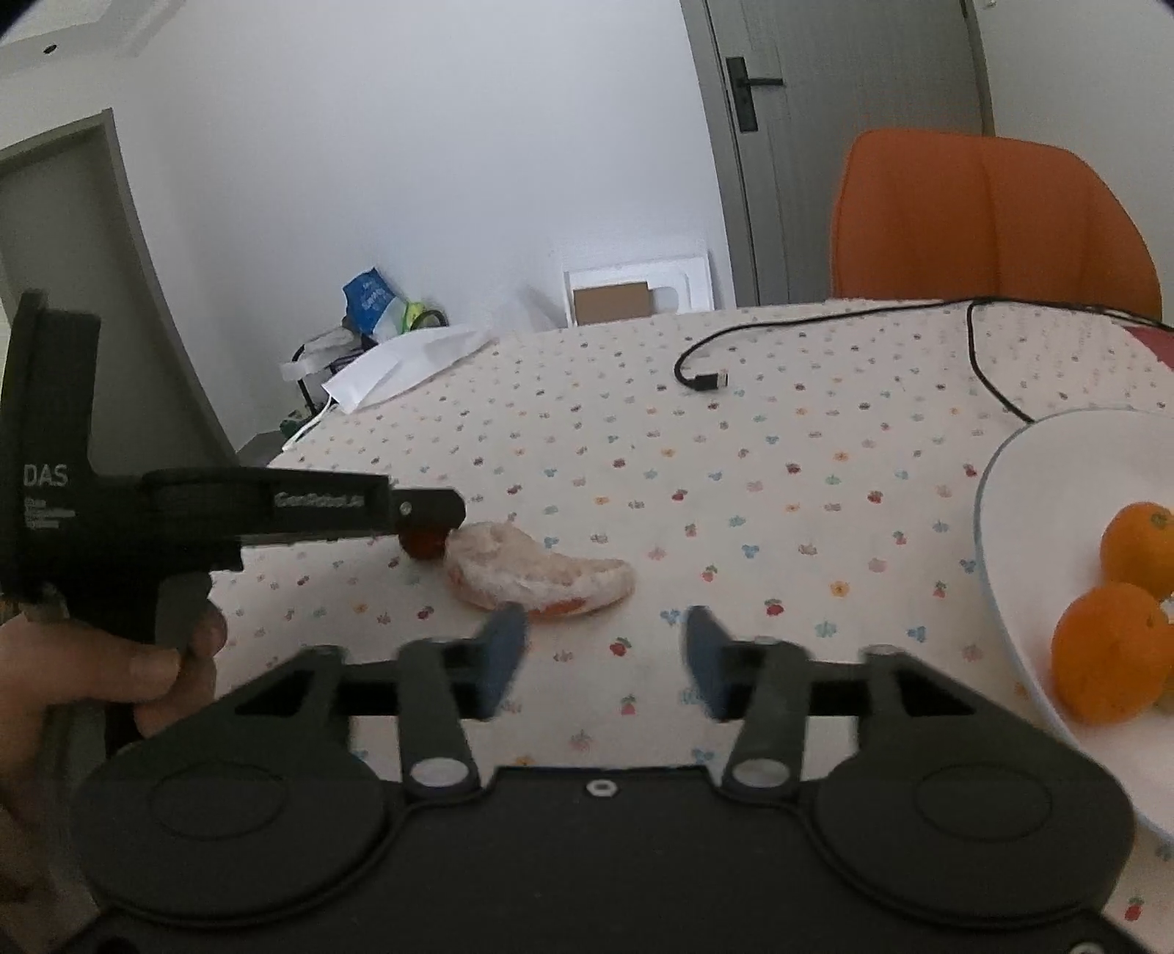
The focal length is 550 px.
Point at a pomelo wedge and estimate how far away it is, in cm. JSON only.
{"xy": [540, 577], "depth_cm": 19.8}
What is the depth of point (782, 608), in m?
0.181
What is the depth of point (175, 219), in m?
1.727
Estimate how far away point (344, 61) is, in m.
1.285
